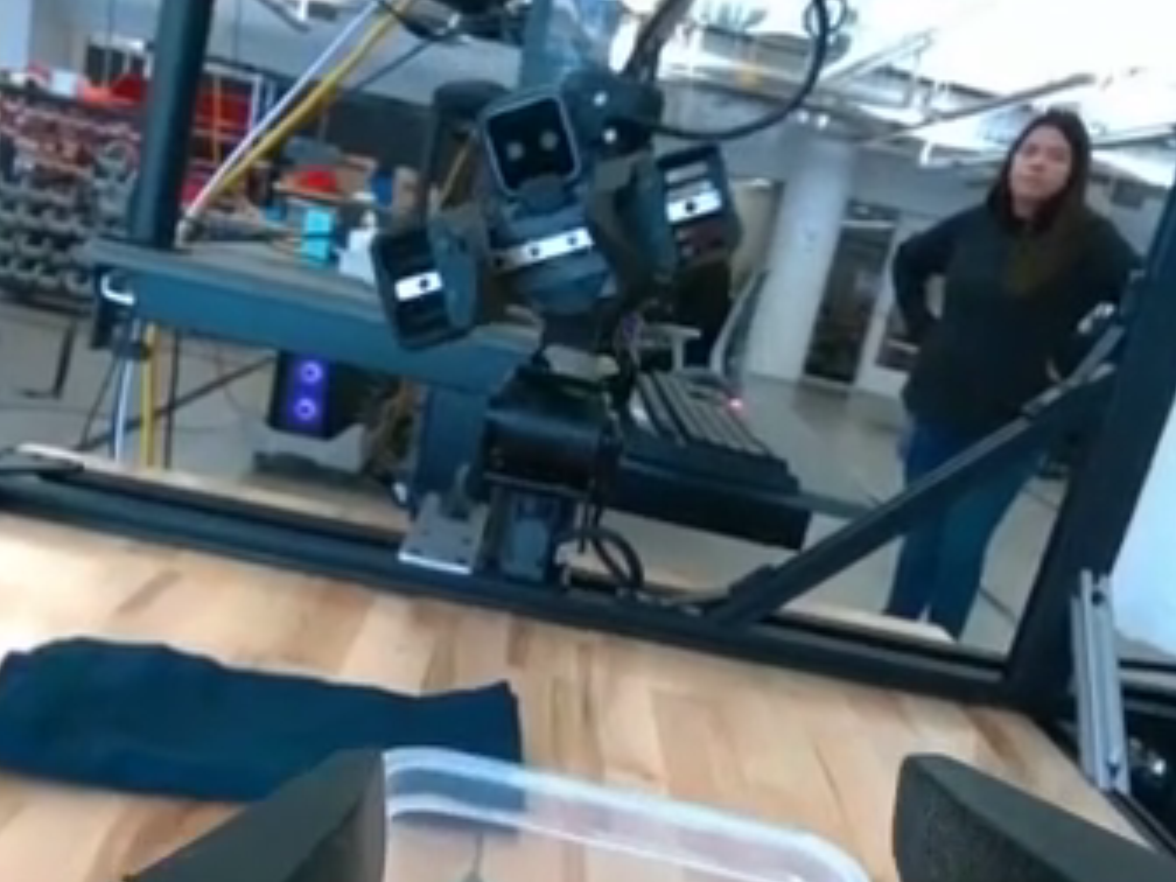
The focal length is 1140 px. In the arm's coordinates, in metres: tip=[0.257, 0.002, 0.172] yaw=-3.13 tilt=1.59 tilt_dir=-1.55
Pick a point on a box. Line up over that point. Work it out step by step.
Box: at (621, 859)
Where the gripper would land: below the image
Error right in the image ~ 0.049 m
Error up in the image ~ 0.253 m
Image right, in the arm's axes = (cos(yaw), sin(yaw)) = (cos(-3.13), sin(-3.13)) = (-1.000, -0.012)
Image up, in the arm's axes = (-sin(yaw), cos(yaw)) = (0.012, -1.000)
Move = error right * image right + error up * image up = 0.049 * (-1.000, -0.012) + 0.253 * (0.012, -1.000) = (-0.046, -0.254) m
Goal = tip + move = (0.257, 0.002) + (-0.046, -0.254) = (0.211, -0.252) m
Length of the move = sqrt((-0.046)**2 + (-0.254)**2) = 0.258 m
Already lined up (within 0.02 m)? 0.258 >= 0.02, so no
